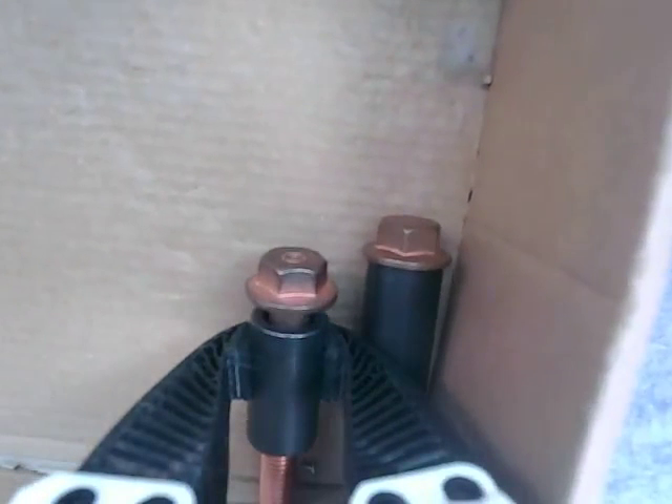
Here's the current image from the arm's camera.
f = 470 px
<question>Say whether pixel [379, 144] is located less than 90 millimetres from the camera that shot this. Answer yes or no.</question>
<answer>no</answer>
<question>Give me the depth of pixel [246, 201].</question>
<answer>132 millimetres</answer>
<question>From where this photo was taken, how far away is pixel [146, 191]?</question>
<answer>131 millimetres</answer>
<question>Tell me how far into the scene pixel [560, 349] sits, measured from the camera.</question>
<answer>85 millimetres</answer>
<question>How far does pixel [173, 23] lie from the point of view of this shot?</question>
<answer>123 millimetres</answer>
